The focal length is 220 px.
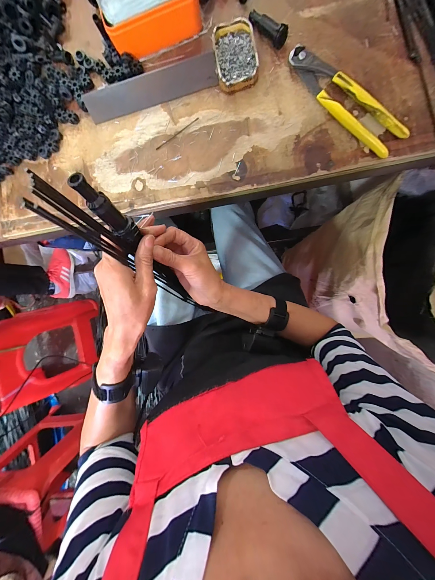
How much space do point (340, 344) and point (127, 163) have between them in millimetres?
460

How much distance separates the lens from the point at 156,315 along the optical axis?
0.472 metres

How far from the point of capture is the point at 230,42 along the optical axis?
0.329 metres

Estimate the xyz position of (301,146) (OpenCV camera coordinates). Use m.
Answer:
(0.129, -0.220, 0.332)

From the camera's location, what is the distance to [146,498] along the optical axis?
19.9cm

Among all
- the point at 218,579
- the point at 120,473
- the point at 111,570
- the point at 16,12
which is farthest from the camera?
the point at 16,12

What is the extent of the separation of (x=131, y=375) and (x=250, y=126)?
0.421m

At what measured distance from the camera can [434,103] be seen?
0.994ft

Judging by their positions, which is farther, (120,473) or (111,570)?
(120,473)

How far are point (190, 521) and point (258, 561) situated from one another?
0.186 feet

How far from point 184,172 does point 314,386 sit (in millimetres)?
361

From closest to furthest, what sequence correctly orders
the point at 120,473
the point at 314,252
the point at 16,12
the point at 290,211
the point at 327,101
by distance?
1. the point at 120,473
2. the point at 327,101
3. the point at 16,12
4. the point at 314,252
5. the point at 290,211

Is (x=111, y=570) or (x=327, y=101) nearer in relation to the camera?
(x=111, y=570)

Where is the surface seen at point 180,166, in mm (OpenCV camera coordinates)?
(-62, -207, 360)

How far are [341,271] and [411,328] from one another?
0.899ft

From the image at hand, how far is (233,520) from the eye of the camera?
16.0cm

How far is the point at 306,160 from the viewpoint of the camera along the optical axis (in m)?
0.333

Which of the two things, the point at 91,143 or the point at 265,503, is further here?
the point at 91,143

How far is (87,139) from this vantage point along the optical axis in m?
0.378

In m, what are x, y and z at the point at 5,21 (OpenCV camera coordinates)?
(-0.351, -0.446, 0.358)

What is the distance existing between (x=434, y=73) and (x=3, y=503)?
1516 mm

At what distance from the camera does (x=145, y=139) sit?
1.198 feet

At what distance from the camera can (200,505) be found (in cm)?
17.3
